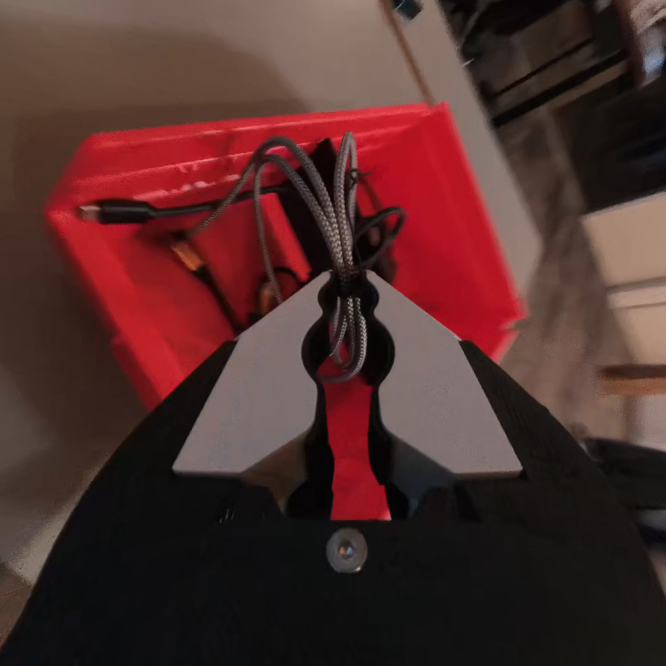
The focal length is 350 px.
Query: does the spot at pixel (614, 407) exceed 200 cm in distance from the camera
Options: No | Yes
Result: Yes
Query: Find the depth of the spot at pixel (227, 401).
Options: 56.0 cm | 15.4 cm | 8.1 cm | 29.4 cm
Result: 8.1 cm
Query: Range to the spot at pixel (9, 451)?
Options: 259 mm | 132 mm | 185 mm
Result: 185 mm
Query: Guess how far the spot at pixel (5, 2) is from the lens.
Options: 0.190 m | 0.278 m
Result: 0.190 m
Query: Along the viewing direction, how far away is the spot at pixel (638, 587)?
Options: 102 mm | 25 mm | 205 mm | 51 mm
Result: 51 mm
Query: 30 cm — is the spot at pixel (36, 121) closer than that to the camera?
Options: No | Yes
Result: Yes
